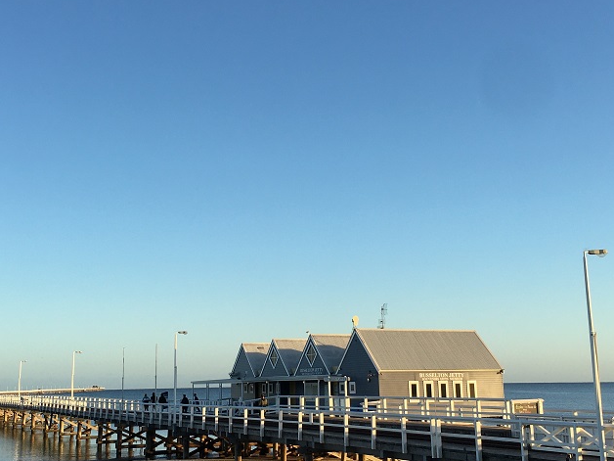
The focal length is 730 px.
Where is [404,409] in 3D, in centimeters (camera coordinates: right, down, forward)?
(357, 665, 2727)

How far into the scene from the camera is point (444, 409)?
103 feet

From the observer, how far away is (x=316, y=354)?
4212 cm

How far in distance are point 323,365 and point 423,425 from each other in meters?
14.5

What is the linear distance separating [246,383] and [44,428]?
27317 mm

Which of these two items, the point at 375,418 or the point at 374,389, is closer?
the point at 375,418

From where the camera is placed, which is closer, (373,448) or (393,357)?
(373,448)

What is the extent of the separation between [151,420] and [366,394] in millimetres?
12711

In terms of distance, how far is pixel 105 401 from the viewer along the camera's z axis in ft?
172

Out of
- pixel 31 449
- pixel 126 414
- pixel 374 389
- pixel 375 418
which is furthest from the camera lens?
pixel 31 449

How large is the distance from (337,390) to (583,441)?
23985 mm

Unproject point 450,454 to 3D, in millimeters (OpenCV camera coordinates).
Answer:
(3880, 6121, 20173)

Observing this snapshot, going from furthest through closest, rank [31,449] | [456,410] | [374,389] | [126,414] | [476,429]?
[31,449]
[126,414]
[374,389]
[456,410]
[476,429]

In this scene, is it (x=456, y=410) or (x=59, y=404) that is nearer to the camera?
(x=456, y=410)

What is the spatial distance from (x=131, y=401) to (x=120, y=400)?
7.61 feet

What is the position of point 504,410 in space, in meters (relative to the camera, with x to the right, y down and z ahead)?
(6.80, 6.24, 25.63)

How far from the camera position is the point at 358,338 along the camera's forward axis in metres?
39.2

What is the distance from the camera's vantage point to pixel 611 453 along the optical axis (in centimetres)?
1726

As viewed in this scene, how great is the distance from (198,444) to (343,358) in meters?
9.17

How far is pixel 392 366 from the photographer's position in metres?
37.8

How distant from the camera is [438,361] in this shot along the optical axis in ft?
128

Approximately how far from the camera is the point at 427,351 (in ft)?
129

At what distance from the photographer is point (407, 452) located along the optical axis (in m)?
21.5
